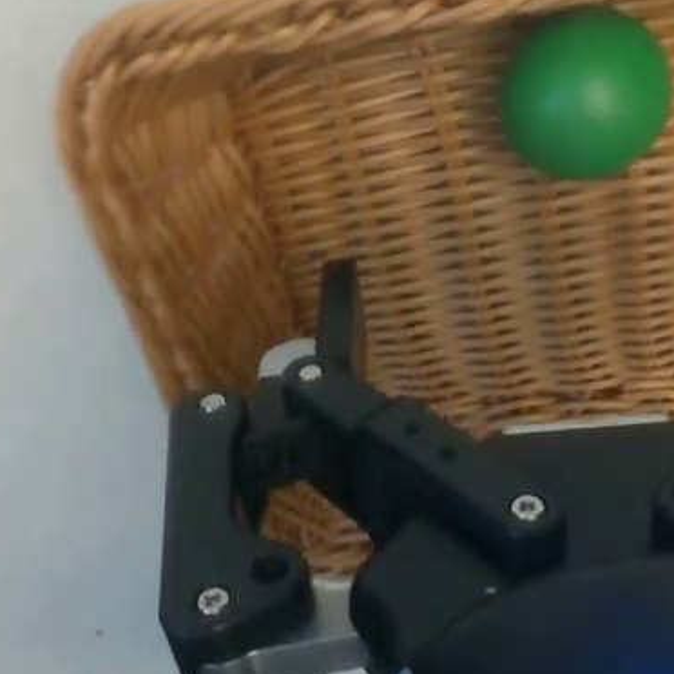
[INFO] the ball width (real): 0.042 metres
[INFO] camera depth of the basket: 0.302 metres
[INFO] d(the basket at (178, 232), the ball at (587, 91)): 0.115 metres
